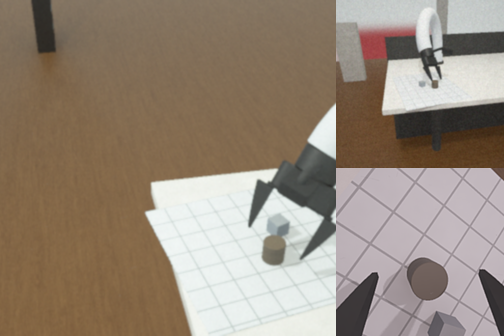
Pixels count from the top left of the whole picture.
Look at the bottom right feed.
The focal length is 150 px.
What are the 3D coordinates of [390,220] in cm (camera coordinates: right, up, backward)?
(-3.2, 3.5, -16.1)

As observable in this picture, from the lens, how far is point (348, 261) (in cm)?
15.7

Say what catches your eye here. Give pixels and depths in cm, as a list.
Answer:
- block [446, 333]: 15.6 cm
- cylinder [427, 279]: 13.9 cm

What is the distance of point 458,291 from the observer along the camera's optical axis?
18.5cm

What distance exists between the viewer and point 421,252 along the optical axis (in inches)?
6.73

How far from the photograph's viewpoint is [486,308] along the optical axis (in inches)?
7.69

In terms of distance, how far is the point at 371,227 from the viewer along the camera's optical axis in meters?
0.158

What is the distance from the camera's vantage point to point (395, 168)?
0.157 metres

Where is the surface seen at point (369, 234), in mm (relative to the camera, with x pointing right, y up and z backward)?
(-53, 19, -158)

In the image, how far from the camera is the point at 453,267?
18.1 cm

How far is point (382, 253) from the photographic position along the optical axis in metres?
0.163
